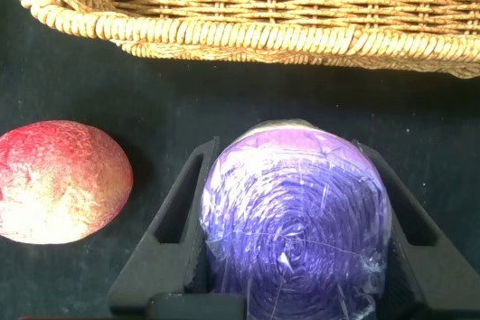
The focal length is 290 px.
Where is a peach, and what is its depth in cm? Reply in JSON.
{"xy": [53, 175], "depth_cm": 13.6}
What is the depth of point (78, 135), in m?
0.15
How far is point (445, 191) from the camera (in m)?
0.19
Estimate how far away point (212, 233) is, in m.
0.08
